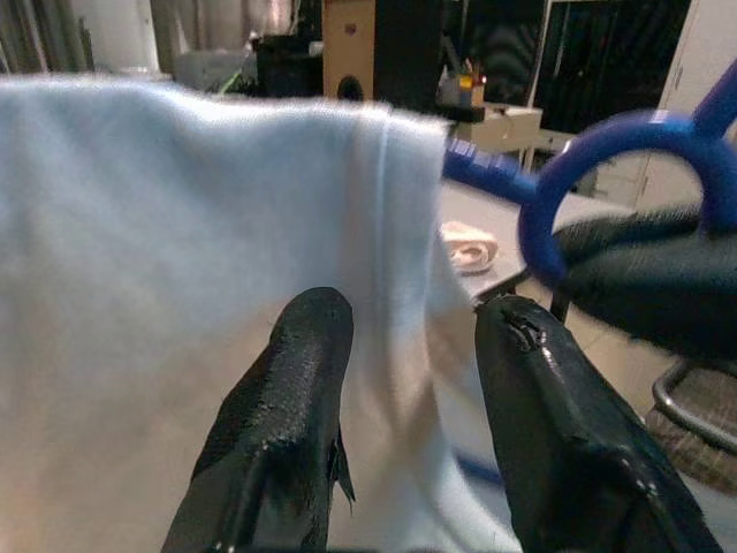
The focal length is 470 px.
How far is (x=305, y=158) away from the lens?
3.87 inches

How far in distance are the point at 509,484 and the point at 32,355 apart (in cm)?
10.7

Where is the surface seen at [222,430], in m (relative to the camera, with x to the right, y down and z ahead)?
(-0.020, 0.021, 0.062)

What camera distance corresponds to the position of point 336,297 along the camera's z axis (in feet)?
0.287

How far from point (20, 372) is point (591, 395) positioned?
12.2cm

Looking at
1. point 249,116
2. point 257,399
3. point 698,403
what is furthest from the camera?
point 698,403

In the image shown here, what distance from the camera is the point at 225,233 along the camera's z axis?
0.106m

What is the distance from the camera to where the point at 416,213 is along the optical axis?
9.8 centimetres

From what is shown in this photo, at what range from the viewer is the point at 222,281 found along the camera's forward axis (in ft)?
0.348

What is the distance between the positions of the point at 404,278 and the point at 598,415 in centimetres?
4.9

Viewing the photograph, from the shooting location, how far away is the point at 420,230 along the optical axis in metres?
0.099

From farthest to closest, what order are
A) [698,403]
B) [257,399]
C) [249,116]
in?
[698,403] → [249,116] → [257,399]

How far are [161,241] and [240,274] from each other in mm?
18

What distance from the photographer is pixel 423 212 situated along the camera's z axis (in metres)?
0.098

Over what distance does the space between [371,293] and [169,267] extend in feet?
0.148

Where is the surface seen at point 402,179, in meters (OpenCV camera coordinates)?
(0.006, -0.019, 0.094)

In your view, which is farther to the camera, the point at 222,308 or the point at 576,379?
the point at 222,308

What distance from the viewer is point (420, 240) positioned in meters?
0.100

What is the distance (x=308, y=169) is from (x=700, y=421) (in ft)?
2.896

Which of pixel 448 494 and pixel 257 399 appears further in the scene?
pixel 448 494

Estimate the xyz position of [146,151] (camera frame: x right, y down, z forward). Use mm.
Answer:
(-48, -26, 98)

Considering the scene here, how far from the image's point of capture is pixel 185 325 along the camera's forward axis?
107 mm

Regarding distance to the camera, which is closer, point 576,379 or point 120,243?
point 576,379
